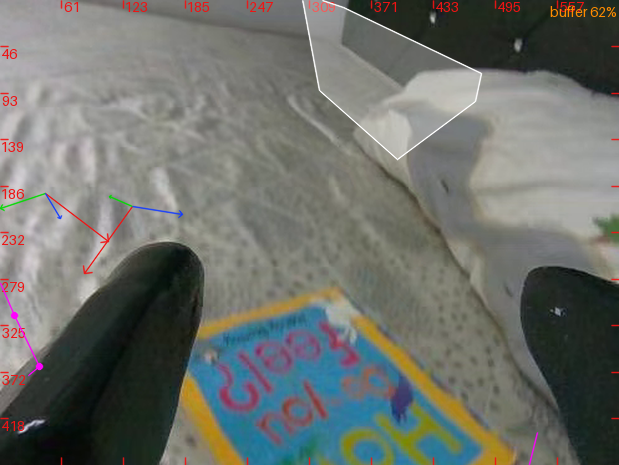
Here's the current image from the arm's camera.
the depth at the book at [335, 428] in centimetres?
around 30.6cm
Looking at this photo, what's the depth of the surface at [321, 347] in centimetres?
around 36.7cm
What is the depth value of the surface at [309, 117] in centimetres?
around 85.0cm
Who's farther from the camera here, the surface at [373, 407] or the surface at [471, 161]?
the surface at [471, 161]
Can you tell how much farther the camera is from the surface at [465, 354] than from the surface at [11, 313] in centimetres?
around 6.9cm
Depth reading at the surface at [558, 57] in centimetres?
around 78.1cm
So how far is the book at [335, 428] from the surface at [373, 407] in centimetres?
around 3.4cm
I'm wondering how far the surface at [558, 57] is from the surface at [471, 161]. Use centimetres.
around 41.2cm
